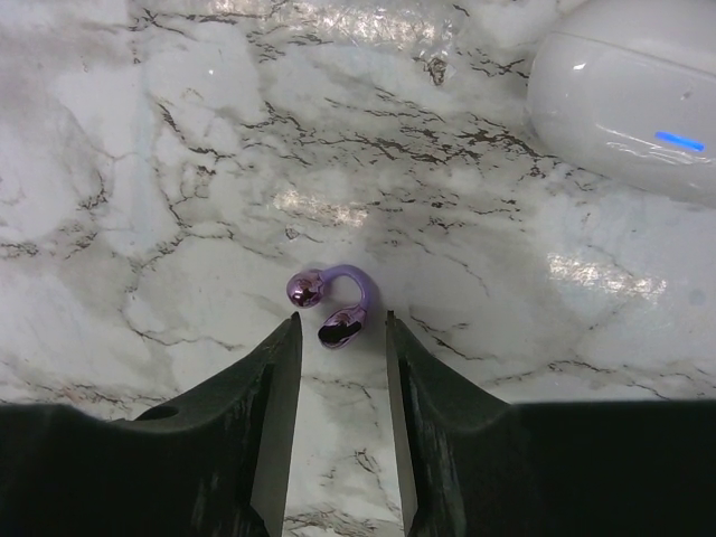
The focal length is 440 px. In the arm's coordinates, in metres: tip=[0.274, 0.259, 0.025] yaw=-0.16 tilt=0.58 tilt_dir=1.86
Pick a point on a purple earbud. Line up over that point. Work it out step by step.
Purple earbud: pixel (341, 327)
Spot straight below the gripper: (345, 326)
Gap right in the picture ~ -0.001 m
Gap up in the picture ~ 0.000 m
Picture right, in the arm's axes = (cos(yaw), sin(yaw)) = (cos(-0.16), sin(-0.16)) = (0.987, -0.159)
Picture up, in the arm's axes = (-sin(yaw), cos(yaw)) = (0.159, 0.987)
Move = gap right * picture right + gap up * picture up = -0.001 * (0.987, -0.159) + 0.000 * (0.159, 0.987) = (-0.001, 0.000) m
Target = tip + move = (0.274, 0.259) + (-0.001, 0.000) = (0.273, 0.259) m
Distance to move = sqrt((-0.001)**2 + 0.000**2) = 0.001 m
Lined up already (within 0.02 m)? 0.001 < 0.02, so yes
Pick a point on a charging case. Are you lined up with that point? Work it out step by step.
Charging case: pixel (622, 92)
Spot straight below the gripper: (345, 326)
Gap right in the picture ~ 0.069 m
Gap up in the picture ~ 0.074 m
Picture right, in the arm's axes = (cos(yaw), sin(yaw)) = (cos(-0.16), sin(-0.16)) = (0.987, -0.159)
Picture up, in the arm's axes = (-sin(yaw), cos(yaw)) = (0.159, 0.987)
Move = gap right * picture right + gap up * picture up = 0.069 * (0.987, -0.159) + 0.074 * (0.159, 0.987) = (0.080, 0.062) m
Target = tip + move = (0.274, 0.259) + (0.080, 0.062) = (0.354, 0.321) m
Distance to move = sqrt(0.080**2 + 0.062**2) = 0.101 m
Lined up (within 0.02 m)? 0.101 >= 0.02, so no
